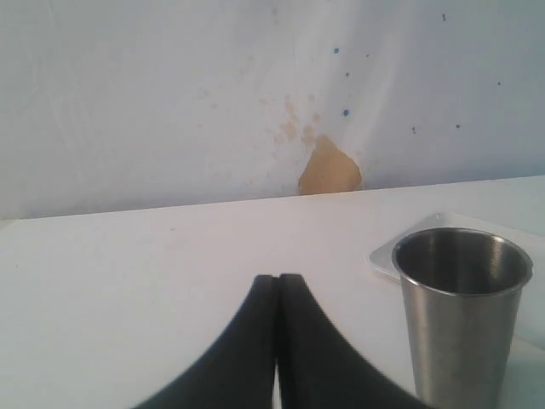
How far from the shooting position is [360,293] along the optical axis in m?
0.474

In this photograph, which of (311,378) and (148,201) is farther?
(148,201)

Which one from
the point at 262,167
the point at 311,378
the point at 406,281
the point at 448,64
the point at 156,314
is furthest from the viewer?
the point at 262,167

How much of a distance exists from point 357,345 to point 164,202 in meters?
0.542

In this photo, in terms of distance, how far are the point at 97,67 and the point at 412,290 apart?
0.670 metres

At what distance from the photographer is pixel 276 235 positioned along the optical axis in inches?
24.84

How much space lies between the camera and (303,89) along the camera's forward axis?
28.71 inches

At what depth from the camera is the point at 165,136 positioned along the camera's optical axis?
0.784 meters

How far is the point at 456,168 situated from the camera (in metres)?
0.761

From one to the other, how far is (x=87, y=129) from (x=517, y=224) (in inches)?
28.63

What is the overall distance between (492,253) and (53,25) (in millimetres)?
744

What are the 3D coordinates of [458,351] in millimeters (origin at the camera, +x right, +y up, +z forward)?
(125, -111, 283)

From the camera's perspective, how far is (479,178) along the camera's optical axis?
2.508ft

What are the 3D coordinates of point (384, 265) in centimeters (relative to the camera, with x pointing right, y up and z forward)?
(13.7, -9.7, 50.9)

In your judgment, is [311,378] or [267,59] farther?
[267,59]

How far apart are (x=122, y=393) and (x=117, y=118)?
524 millimetres

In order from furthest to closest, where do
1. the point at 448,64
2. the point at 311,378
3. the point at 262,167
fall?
the point at 262,167, the point at 448,64, the point at 311,378

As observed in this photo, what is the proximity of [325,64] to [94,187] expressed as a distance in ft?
1.661

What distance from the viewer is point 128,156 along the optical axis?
2.642 feet

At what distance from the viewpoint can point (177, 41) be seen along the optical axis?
71.4 cm

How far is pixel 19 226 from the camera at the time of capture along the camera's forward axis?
80.4cm

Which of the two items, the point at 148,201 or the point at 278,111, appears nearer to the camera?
the point at 278,111

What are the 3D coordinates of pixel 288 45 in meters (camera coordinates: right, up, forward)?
(0.029, 0.234, 0.702)
